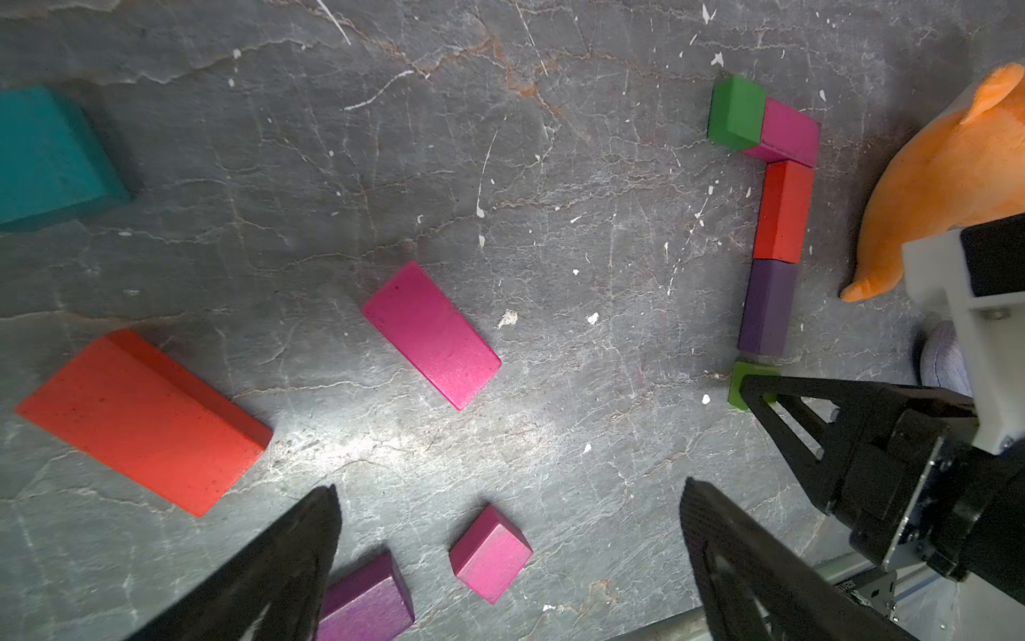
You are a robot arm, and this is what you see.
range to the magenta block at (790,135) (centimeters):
23
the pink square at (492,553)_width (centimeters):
3
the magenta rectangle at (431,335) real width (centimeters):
3
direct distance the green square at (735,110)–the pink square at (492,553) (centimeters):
26
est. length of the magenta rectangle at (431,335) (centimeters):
6
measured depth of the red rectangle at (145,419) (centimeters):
12
